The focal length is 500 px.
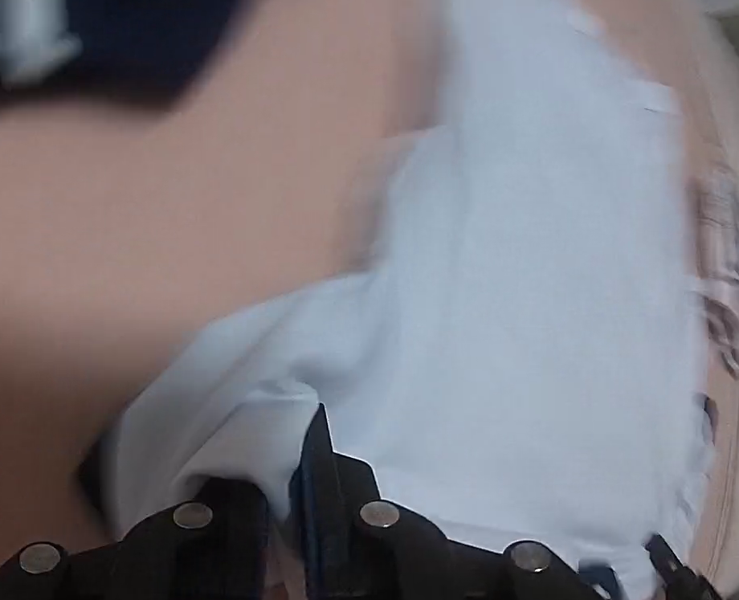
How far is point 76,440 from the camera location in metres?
0.13

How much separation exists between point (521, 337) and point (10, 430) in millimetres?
226

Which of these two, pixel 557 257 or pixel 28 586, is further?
pixel 557 257

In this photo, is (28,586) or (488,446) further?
(488,446)

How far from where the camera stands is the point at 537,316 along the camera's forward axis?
25.6 cm

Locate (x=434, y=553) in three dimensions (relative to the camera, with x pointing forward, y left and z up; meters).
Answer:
(0.073, -0.012, -0.041)

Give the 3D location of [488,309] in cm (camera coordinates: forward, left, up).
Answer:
(23.2, -5.7, -0.5)

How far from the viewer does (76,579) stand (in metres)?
0.06

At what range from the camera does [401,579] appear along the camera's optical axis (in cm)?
6.6

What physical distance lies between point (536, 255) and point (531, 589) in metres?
0.22

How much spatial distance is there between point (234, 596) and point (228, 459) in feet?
0.10

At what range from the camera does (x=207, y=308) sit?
0.17 metres

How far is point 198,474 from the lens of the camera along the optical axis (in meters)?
0.09

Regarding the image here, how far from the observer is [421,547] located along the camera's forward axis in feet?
0.24

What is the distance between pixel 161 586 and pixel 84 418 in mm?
101

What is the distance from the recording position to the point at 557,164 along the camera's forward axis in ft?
0.96

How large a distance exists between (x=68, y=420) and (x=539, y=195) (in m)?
0.26

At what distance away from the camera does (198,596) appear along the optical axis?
0.06 meters

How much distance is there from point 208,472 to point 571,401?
0.23 m

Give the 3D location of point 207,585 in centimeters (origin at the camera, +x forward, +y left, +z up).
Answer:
(6.6, 2.3, -4.5)
